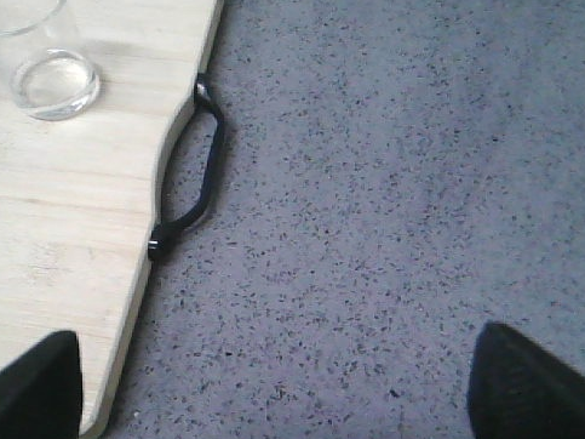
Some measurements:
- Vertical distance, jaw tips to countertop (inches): 5
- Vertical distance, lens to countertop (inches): 10
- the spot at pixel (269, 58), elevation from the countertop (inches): 0
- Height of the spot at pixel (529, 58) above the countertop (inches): 0
